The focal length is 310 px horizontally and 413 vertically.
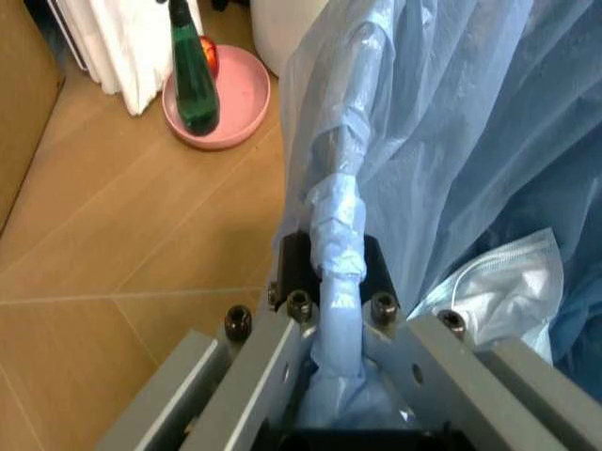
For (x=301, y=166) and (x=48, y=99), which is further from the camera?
(x=48, y=99)

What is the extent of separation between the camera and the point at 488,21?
0.133 m

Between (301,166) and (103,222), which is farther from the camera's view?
(103,222)

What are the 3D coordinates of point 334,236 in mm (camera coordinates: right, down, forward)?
(11, 2, 92)

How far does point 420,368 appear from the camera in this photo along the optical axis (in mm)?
76

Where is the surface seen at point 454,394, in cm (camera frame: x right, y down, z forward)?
(3.4, 2.7, 6.6)

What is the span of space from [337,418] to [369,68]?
8.4 cm

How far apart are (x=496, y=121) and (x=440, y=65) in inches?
2.58

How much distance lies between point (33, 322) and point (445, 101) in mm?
569

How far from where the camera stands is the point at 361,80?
0.104m

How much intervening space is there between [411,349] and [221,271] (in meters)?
0.447

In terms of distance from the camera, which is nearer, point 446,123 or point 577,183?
point 446,123

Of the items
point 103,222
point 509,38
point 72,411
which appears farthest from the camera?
point 103,222

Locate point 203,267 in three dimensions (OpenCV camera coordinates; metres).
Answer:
(-0.154, 0.049, 0.497)

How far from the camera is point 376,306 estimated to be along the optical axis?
0.089 metres

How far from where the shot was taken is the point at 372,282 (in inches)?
4.12

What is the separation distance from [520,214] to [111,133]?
65.0cm

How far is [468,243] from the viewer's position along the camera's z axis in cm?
22.8

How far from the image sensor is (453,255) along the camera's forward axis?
0.766 feet

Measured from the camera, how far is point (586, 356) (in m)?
0.200

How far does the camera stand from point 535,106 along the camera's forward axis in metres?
0.172

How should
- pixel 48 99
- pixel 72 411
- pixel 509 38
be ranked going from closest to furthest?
pixel 509 38, pixel 72 411, pixel 48 99

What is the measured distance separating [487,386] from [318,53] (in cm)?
11.1
